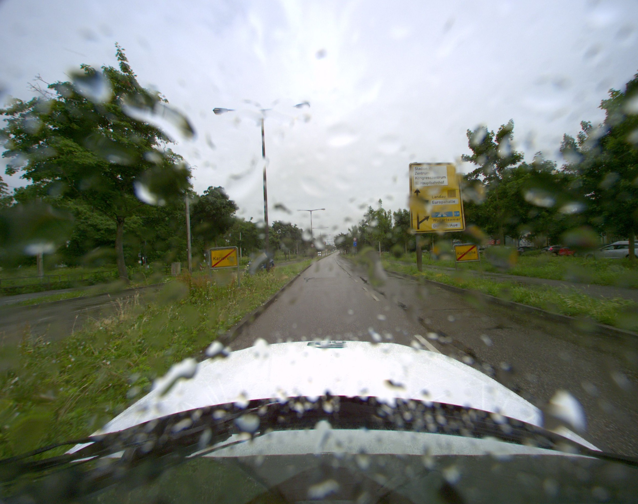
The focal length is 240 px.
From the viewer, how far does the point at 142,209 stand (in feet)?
53.8

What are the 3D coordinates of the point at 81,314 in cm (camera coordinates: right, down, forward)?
(-344, 89, 339)

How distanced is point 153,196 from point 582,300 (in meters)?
20.9

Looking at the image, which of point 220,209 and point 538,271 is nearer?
point 538,271

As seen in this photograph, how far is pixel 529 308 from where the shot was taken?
5858mm

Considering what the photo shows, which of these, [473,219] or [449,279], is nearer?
[449,279]

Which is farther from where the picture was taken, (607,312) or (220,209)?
(220,209)

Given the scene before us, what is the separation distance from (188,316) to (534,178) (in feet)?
50.9

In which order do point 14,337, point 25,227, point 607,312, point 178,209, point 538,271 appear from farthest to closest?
point 178,209 > point 25,227 > point 538,271 > point 607,312 > point 14,337

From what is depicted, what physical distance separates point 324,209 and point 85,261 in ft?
119

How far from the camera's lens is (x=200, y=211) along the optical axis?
24.9m

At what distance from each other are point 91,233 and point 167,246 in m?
10.9

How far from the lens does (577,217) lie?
15.6 meters

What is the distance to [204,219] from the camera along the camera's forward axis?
2612 centimetres

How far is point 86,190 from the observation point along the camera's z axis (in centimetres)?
1288

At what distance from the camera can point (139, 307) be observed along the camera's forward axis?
5.55 m

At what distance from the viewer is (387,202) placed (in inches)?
595

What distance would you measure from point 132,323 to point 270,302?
10.8 feet

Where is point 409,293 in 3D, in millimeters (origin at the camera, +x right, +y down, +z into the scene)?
(3083, 1527, 8501)

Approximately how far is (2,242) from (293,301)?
36267 millimetres

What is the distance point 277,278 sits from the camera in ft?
34.7

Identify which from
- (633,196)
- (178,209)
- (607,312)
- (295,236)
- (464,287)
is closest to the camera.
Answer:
(607,312)

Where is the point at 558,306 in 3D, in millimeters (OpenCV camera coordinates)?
(5256, 1223, 5329)
